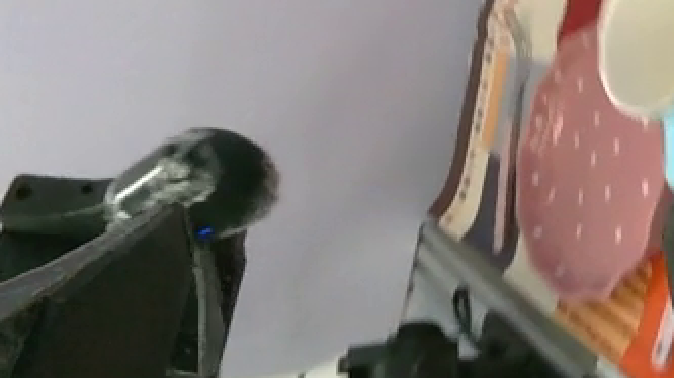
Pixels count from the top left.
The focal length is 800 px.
If someone looks at this photo as it is, which side, right or left, should they search for the pink dotted plate at (x=592, y=170)? Format: JSON
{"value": "right"}
Would the pink dotted plate at (x=592, y=170) appear on the right or left if this photo were shown mirrored? Format: JSON
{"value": "left"}
